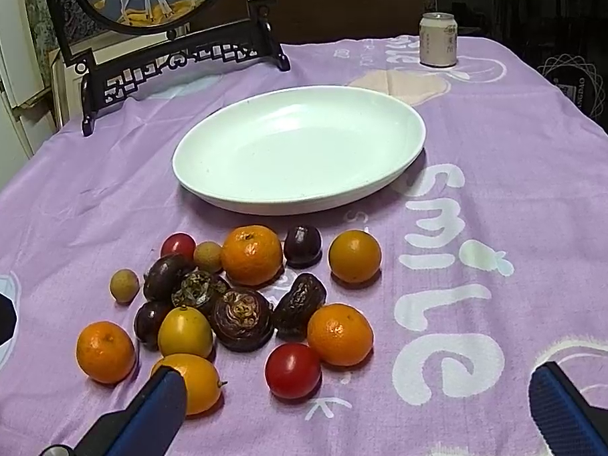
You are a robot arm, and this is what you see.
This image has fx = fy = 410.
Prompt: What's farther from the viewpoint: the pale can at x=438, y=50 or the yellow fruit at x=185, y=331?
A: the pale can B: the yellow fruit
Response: A

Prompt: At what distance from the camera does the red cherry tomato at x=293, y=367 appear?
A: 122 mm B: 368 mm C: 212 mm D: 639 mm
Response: C

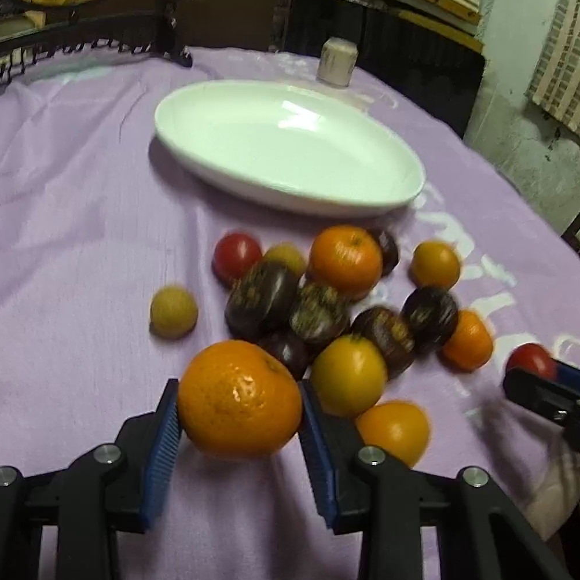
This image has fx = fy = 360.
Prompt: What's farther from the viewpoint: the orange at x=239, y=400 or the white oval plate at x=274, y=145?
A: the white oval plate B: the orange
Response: A

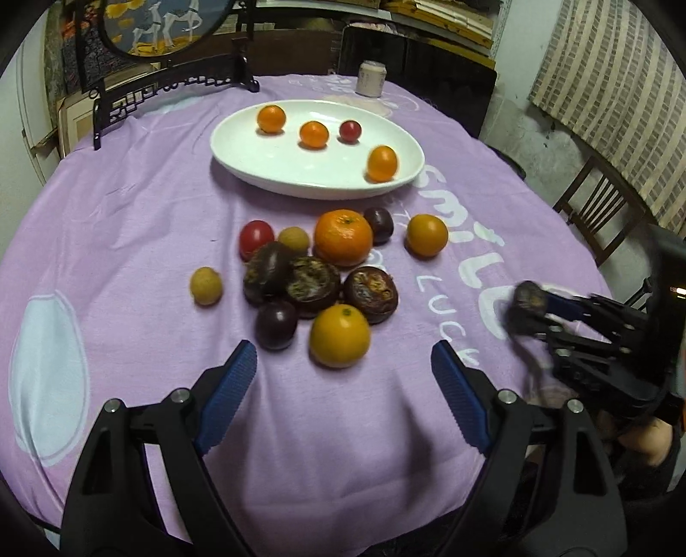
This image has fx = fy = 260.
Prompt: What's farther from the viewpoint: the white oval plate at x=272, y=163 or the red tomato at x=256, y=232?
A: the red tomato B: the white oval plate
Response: B

